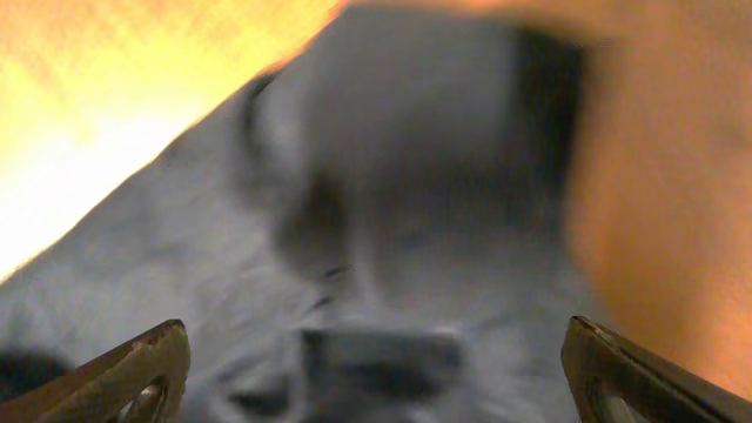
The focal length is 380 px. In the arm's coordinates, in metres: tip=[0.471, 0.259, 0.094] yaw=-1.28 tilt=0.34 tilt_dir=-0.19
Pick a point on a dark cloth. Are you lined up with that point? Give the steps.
Dark cloth: pixel (348, 206)
Where the gripper would land: (340, 250)
Offset right in the picture ≈ 0.004 m
Offset up in the picture ≈ 0.024 m
Picture right, in the arm's axes = (cos(yaw), sin(yaw)) = (cos(-1.28), sin(-1.28)) = (0.287, -0.958)
Picture up, in the arm's axes = (-sin(yaw), cos(yaw)) = (0.958, 0.287)
Move = offset right × picture right + offset up × picture up = 0.004 × (0.287, -0.958) + 0.024 × (0.958, 0.287) = (0.024, 0.003) m
Target = tip + move = (0.471, 0.259) + (0.024, 0.003) = (0.495, 0.262) m
Distance to move = √(0.024² + 0.003²) = 0.024 m
Lined up (within 0.02 m)? 0.024 ≥ 0.02, so no
